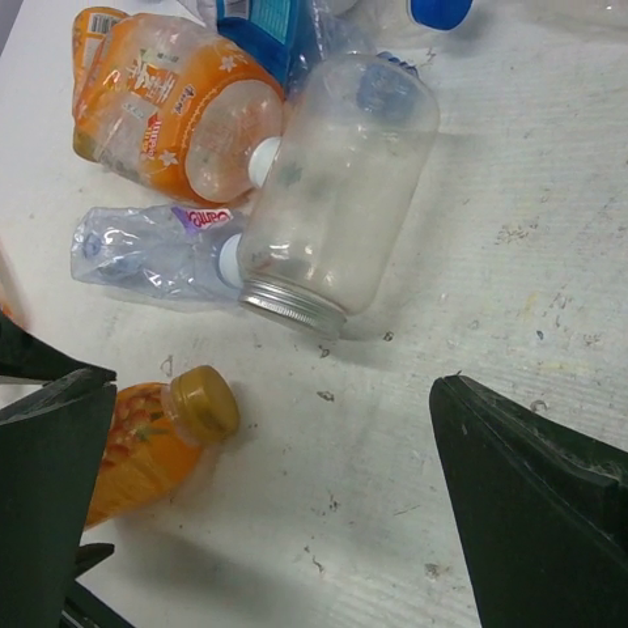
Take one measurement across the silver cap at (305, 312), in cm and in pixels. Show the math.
True size: about 5.1 cm
Opposite edges: (241, 291), (341, 325)
Size in the image = sqrt((341 - 241)^2 + (325 - 291)^2) = 106 px
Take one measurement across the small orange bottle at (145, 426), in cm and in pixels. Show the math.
True size: about 5.9 cm
Opposite edges: (130, 388), (172, 490)
Size in the image = sqrt((172 - 130)^2 + (490 - 388)^2) = 110 px
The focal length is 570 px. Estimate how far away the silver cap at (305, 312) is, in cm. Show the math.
Distance from the camera = focal length * true size / size in the image = 570 * 5.1 / 106 = 27.4 cm
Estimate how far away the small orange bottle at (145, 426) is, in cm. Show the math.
Distance from the camera = focal length * true size / size in the image = 570 * 5.9 / 110 = 30.6 cm
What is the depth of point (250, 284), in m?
0.275
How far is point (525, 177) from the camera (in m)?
0.270
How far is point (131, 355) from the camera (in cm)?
39.4
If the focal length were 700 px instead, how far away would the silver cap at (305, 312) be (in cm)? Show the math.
Distance from the camera = focal length * true size / size in the image = 700 * 5.1 / 106 = 33.7 cm
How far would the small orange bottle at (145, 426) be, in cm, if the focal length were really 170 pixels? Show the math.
Distance from the camera = focal length * true size / size in the image = 170 * 5.9 / 110 = 9.1 cm
